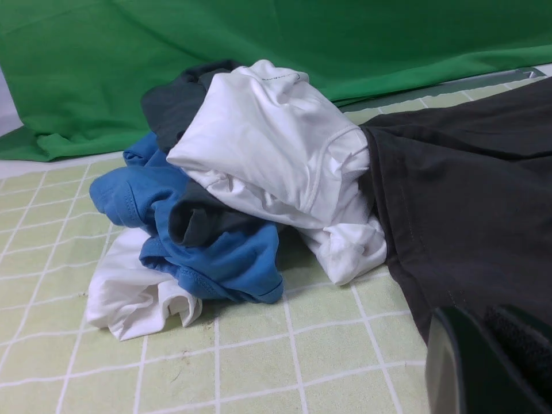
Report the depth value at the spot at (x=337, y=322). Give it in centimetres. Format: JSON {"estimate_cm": 32.8}
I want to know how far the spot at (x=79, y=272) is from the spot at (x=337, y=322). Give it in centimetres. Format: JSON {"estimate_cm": 21.8}
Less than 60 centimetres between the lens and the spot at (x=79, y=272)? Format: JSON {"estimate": true}
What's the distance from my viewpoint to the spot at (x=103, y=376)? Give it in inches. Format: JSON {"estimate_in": 12.7}
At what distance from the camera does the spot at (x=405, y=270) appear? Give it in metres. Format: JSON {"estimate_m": 0.357}
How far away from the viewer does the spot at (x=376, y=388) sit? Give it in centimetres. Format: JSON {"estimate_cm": 28.4}
